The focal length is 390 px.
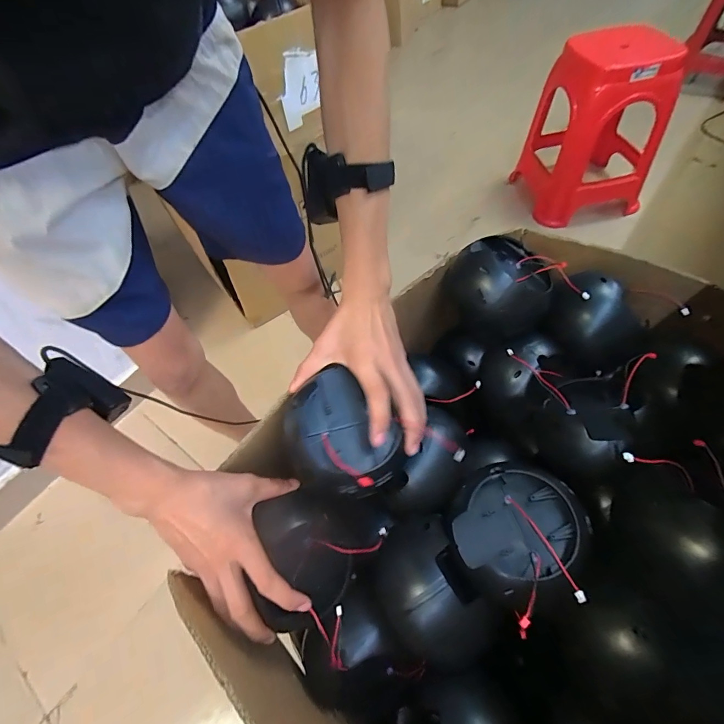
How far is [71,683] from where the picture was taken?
784 millimetres

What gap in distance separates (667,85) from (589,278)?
102.2cm

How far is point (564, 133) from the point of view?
1266mm

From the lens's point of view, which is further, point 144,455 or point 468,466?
point 468,466

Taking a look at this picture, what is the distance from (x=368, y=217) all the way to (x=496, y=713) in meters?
0.459

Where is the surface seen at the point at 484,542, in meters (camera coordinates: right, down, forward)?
(0.115, 0.169, 0.367)

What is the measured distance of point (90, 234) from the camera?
16.20 inches

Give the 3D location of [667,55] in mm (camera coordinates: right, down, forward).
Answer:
(853, -857, 1095)

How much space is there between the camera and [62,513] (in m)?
0.963

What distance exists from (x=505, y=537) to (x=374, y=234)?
315 mm

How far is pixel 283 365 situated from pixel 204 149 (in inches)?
33.02

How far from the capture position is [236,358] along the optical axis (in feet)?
4.198

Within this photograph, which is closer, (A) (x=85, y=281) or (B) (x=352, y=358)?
(B) (x=352, y=358)

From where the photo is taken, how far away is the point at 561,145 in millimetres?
1266

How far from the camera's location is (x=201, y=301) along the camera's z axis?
1.268m

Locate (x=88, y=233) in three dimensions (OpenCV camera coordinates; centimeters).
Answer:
(-28.6, -13.5, 40.9)

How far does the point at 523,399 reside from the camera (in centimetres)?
50.7

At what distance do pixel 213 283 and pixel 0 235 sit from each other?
0.939 meters

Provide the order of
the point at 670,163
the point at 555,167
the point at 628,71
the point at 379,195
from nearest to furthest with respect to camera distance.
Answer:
the point at 379,195 → the point at 628,71 → the point at 555,167 → the point at 670,163

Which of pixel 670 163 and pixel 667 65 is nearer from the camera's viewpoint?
pixel 667 65

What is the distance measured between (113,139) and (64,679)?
1.008 meters

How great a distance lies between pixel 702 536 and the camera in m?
0.314

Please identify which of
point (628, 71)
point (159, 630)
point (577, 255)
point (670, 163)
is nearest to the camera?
point (577, 255)
